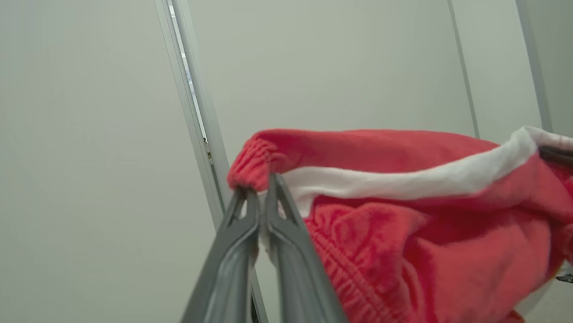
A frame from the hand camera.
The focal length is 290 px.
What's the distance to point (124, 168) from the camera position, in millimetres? 614 millimetres
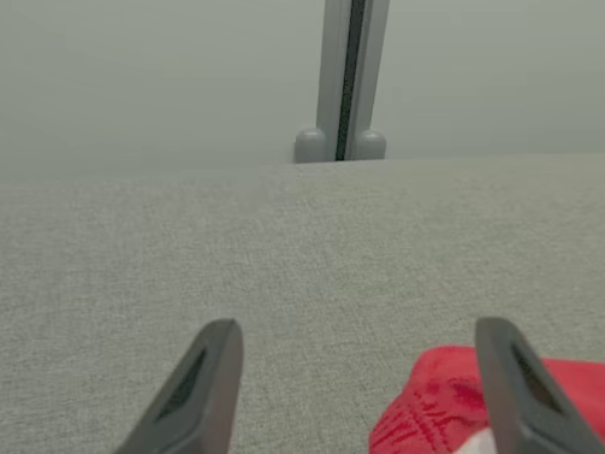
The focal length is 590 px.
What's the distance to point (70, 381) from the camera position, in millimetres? 233 millimetres
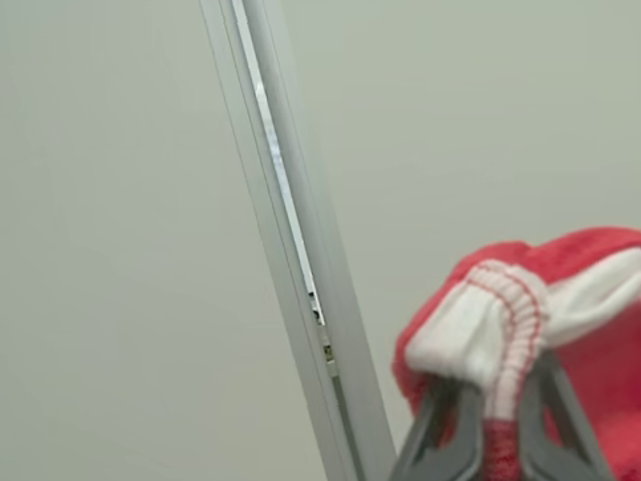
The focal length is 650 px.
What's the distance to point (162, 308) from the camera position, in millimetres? 658 millimetres
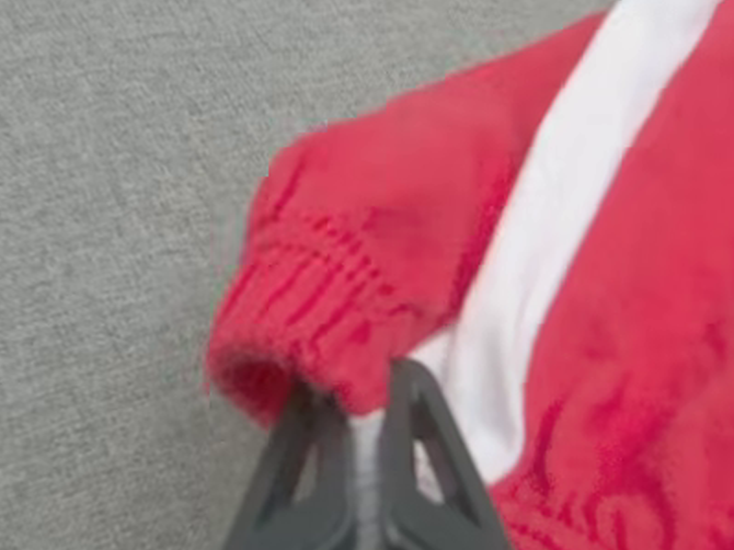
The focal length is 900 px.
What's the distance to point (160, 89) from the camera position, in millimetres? 200 millimetres
